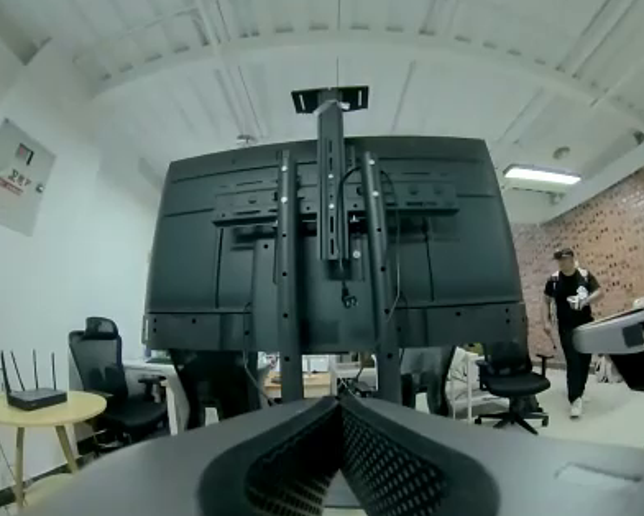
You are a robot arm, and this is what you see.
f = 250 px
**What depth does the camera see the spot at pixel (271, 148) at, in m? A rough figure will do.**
0.8

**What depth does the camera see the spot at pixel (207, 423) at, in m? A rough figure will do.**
1.0

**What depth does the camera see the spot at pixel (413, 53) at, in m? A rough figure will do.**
1.3

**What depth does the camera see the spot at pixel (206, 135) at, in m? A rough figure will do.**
2.2

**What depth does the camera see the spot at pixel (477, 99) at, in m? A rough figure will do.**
1.8

